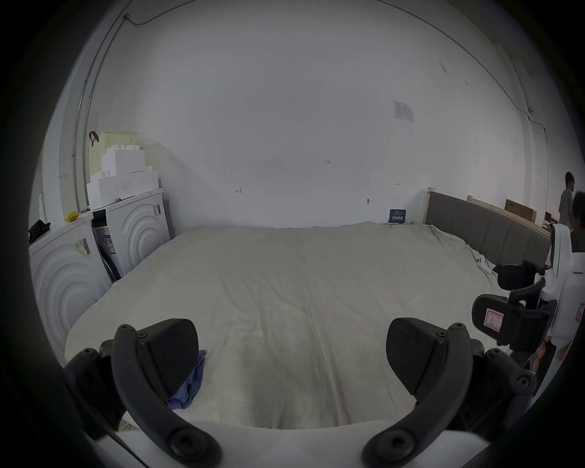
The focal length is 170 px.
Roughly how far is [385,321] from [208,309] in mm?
537

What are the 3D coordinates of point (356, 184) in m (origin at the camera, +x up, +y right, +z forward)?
(0.376, 0.481, 1.216)

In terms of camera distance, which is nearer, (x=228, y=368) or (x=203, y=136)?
(x=228, y=368)

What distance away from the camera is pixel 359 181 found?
120.8 centimetres

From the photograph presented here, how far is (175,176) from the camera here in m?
1.108

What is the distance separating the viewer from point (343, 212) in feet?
4.215

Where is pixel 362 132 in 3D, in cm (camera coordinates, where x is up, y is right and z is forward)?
(75.7, 51.5, 107.9)

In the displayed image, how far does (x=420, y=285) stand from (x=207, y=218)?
1404mm

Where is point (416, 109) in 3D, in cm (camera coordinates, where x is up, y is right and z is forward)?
(109.3, 107.5, 98.1)

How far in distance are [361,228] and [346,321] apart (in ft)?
2.795

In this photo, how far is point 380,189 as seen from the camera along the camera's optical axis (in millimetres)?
1234

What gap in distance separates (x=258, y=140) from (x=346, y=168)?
661 mm

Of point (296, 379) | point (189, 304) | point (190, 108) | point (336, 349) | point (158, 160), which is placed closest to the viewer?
point (296, 379)

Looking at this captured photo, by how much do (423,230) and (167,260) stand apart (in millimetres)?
1656

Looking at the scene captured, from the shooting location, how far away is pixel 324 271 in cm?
67.9

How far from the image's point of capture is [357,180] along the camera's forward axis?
1.205 meters

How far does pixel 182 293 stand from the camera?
1.689 ft

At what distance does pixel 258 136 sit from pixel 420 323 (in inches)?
50.22

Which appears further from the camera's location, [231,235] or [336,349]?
[231,235]

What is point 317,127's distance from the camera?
1.061 m

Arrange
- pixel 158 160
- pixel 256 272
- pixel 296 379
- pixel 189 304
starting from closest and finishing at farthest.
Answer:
pixel 296 379 → pixel 189 304 → pixel 256 272 → pixel 158 160

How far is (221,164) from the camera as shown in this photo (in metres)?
1.115

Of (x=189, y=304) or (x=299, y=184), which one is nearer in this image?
(x=189, y=304)
